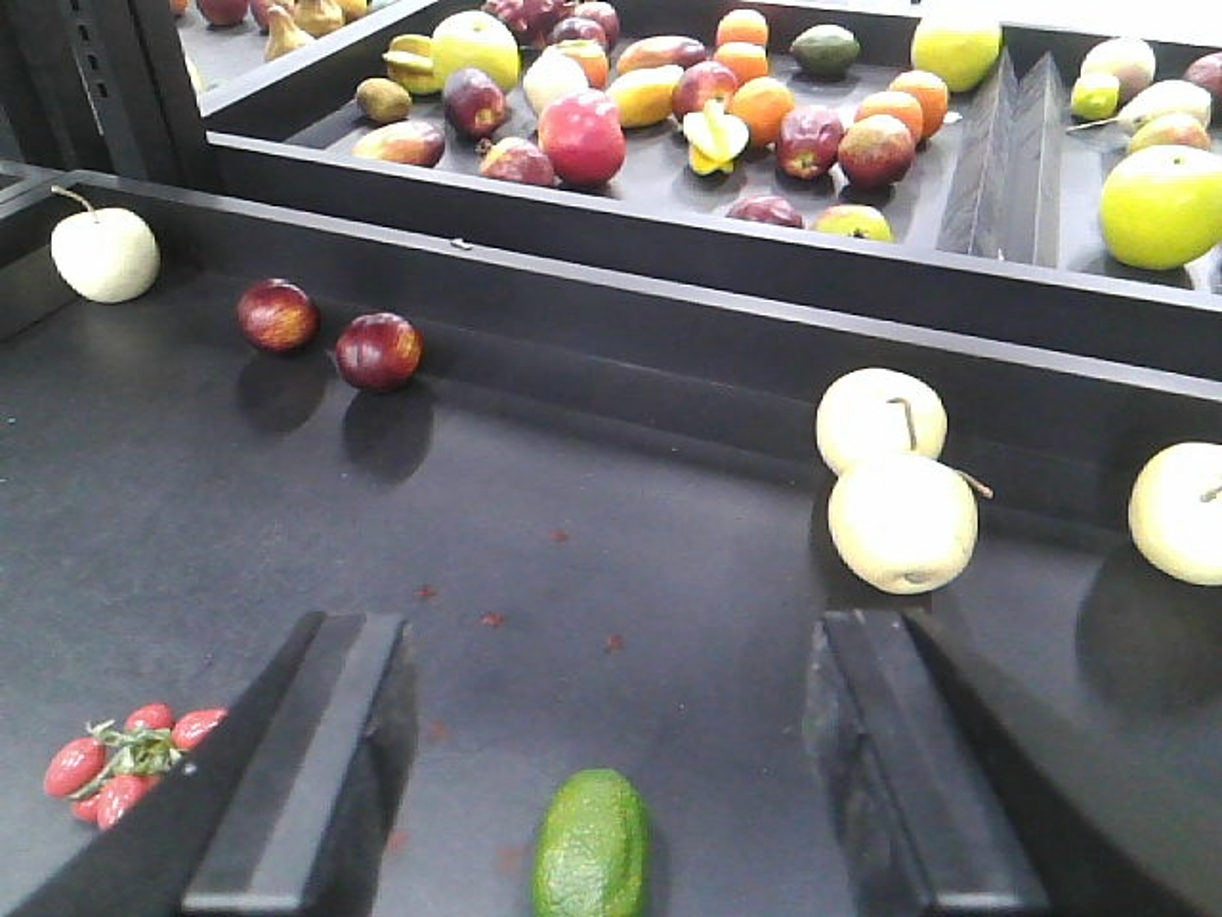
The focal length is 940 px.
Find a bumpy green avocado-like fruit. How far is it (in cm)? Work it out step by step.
Pixel: (594, 845)
Endpoints: (537, 842), (650, 842)
Size in the image = 650 − 537 = 113 px
True size ≈ 4.9 cm
Distance = focal length × true size / size in the image = 940 × 4.9 / 113 = 40.8 cm
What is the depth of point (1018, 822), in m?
0.082
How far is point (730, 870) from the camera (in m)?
0.436
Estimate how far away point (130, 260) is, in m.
0.821
